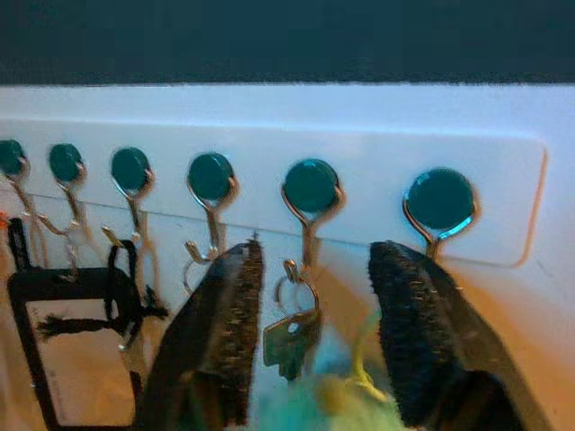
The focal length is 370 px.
Q: Estimate how far from the lens the hook at <311, 192> is. (Unit: centimeters)
A: 12.1
Q: How far into the scene is the surface at <261, 22>, counting from the camera? (Unit: centimeters)
A: 12.3
Q: Please tell me the depth of the surface at <89, 149> as seen from the camera. (Unit: centimeters)
A: 16.1
Q: Tell me the distance from the viewpoint to the surface at <28, 225>. (Unit: centimeters)
A: 18.9
Q: Which is closest to the camera between the surface at <463, 90> and the surface at <71, 364>?
A: surface at <463, 90>
